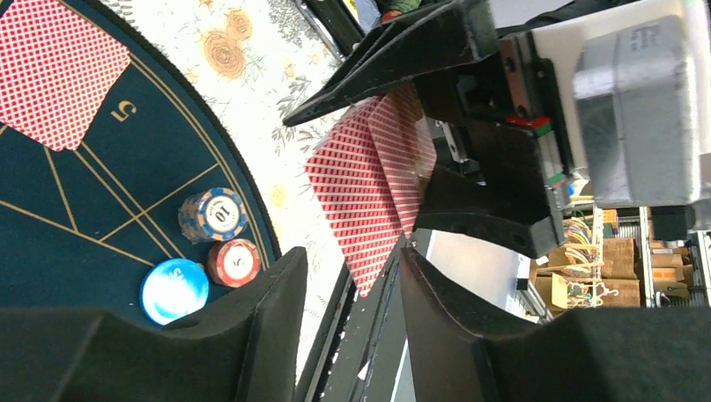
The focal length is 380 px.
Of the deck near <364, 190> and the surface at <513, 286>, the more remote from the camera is the surface at <513, 286>.
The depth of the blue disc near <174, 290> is 28.2 centimeters.
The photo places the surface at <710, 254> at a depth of 319.3 centimeters.
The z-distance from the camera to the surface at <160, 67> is 29.9 centimeters.
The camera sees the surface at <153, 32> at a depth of 30.2 centimeters.
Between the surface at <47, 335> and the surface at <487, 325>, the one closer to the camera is the surface at <47, 335>.
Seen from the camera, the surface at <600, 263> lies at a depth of 335.0 centimeters.
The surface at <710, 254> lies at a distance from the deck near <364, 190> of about 433.3 centimeters.
